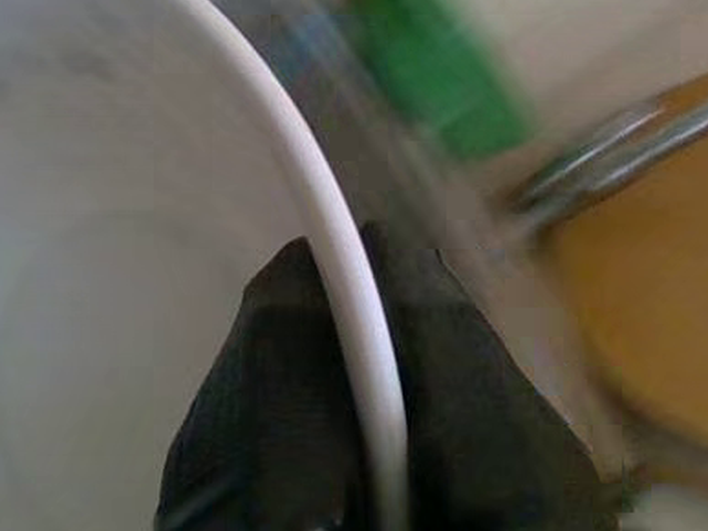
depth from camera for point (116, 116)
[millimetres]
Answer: It's roughly 112 millimetres from the lens.
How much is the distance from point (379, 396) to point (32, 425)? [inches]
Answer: About 3.7 inches apart.
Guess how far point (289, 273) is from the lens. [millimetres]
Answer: Depth: 75 millimetres.
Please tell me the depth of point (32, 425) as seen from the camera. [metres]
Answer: About 0.133 metres.
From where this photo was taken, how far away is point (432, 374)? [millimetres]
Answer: The depth is 65 millimetres.
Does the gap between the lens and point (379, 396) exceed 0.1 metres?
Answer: No
